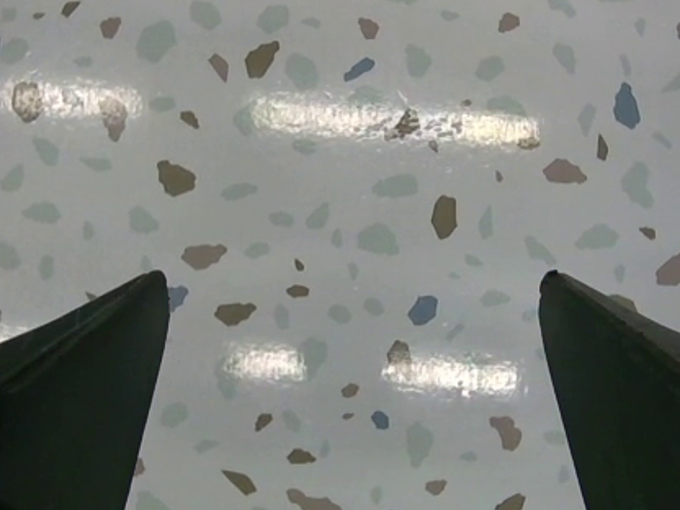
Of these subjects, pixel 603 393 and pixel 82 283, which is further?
pixel 82 283

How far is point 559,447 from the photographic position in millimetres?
316

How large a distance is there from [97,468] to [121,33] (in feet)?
0.78

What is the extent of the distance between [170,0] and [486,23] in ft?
0.49

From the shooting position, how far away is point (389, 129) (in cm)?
30.1

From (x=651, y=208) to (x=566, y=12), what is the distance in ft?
0.34

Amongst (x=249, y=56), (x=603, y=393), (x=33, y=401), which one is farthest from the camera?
(x=249, y=56)

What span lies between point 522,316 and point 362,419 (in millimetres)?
91

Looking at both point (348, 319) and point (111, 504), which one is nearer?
point (111, 504)

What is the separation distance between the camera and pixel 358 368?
31.1 centimetres

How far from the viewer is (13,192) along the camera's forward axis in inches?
11.87

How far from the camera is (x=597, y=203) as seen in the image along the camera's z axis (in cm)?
30.5

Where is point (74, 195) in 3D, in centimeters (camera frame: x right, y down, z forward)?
(-12.4, -2.8, 30.2)

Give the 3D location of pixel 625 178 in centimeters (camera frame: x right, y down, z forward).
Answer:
(13.8, -3.7, 30.5)

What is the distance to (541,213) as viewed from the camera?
306 millimetres

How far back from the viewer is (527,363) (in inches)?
12.29

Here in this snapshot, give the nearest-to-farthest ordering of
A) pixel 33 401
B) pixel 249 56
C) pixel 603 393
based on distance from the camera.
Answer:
pixel 33 401
pixel 603 393
pixel 249 56

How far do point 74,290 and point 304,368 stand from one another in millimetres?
114

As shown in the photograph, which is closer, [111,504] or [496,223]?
[111,504]

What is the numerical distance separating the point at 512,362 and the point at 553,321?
17.9 cm

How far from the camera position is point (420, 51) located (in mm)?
298

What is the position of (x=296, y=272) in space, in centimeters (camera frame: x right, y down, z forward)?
(-2.0, 0.8, 30.7)

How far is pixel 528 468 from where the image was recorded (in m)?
0.32
